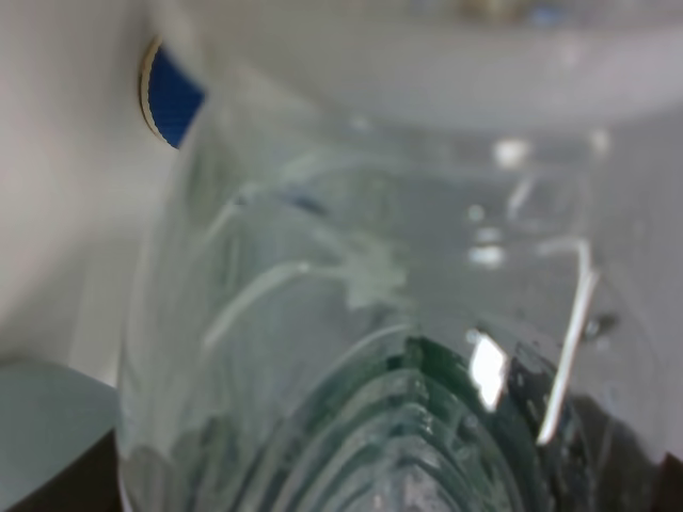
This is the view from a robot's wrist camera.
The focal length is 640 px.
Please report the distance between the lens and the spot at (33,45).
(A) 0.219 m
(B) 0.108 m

A

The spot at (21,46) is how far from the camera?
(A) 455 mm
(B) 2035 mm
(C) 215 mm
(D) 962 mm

C

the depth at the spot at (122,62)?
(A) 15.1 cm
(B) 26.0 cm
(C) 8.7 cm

B

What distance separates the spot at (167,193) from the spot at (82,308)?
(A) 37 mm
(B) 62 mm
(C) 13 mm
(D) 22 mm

B

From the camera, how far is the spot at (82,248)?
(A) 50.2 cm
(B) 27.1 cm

B

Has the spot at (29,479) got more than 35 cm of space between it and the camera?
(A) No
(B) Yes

A

